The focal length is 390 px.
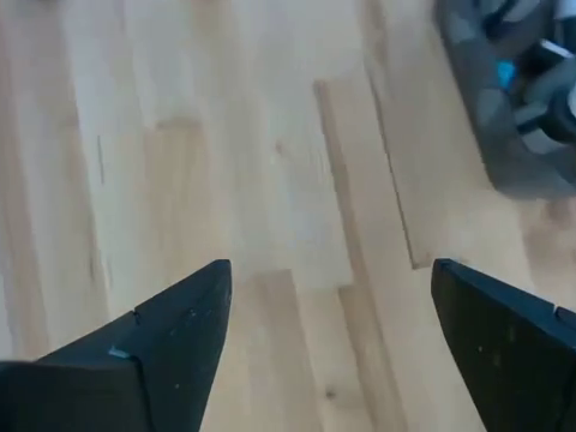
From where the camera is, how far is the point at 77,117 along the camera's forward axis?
299 mm

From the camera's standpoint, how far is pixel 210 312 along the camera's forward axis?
85mm

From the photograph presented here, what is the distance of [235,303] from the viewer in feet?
0.94

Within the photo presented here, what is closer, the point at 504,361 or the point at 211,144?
the point at 504,361

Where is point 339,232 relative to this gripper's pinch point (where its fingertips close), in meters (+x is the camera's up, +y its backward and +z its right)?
(0.006, -0.183, 0.023)

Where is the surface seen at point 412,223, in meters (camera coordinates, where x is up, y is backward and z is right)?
(-0.006, -0.291, 0.094)

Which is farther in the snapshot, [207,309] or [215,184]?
[215,184]

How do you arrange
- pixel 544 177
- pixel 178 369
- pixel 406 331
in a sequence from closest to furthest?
pixel 178 369 → pixel 544 177 → pixel 406 331

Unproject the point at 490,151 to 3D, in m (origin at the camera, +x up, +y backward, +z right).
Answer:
(0.047, -0.280, 0.149)

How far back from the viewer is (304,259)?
290 mm

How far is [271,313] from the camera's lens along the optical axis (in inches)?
11.26

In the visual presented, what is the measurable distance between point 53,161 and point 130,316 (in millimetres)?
273

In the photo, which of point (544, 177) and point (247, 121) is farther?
point (247, 121)

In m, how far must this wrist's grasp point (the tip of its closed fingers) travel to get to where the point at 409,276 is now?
0.20

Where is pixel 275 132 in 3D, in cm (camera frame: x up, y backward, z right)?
(6.3, -29.7, -0.9)

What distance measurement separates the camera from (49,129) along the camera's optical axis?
0.30 metres

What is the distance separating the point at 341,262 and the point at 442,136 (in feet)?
0.41

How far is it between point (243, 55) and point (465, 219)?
0.21 meters

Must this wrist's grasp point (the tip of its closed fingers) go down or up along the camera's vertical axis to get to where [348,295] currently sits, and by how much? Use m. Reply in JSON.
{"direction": "down", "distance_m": 0.040}

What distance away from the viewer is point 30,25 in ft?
1.00

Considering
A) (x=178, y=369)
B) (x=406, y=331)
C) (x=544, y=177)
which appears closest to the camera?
(x=178, y=369)

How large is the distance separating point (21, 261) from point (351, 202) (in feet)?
0.80

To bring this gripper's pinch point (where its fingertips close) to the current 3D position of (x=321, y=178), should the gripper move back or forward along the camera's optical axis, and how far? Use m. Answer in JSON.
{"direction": "forward", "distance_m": 0.186}

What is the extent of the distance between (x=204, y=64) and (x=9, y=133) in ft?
0.51

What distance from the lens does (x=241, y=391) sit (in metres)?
0.28

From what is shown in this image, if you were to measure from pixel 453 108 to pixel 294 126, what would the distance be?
0.407 feet

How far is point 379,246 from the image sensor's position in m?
0.29
